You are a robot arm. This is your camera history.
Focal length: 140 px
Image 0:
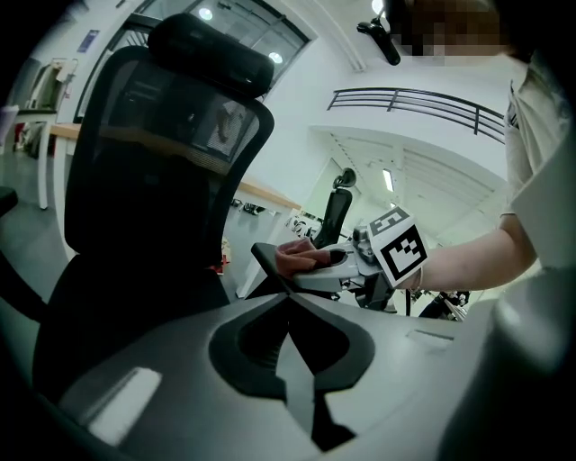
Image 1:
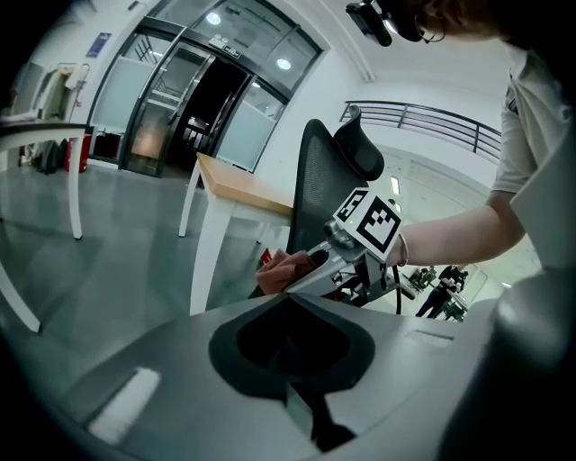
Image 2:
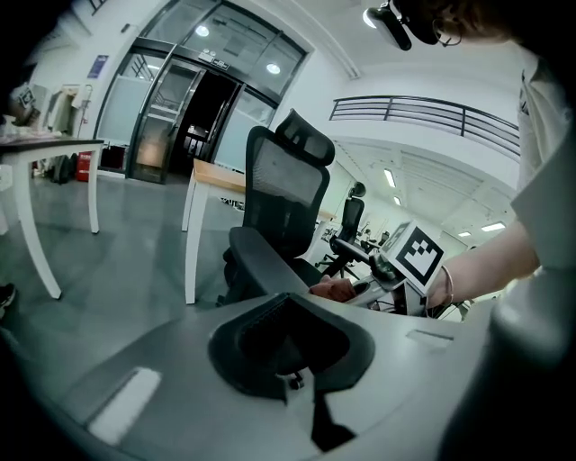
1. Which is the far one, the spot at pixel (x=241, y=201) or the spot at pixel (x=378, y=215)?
the spot at pixel (x=378, y=215)
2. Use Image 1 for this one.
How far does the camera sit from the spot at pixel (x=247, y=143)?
242.8 centimeters
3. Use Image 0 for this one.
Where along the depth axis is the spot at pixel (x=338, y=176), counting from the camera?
111.3 centimeters
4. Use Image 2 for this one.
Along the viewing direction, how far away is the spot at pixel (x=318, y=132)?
57.9 centimeters
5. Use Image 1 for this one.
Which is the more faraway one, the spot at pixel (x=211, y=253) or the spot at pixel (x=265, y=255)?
the spot at pixel (x=265, y=255)
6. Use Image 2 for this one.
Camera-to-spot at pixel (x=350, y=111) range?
254.5 centimeters
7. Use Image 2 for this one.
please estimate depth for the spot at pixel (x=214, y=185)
45.2 centimeters
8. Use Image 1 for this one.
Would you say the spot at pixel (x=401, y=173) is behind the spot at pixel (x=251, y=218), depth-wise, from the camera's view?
yes
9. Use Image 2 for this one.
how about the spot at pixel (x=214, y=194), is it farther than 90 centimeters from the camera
no
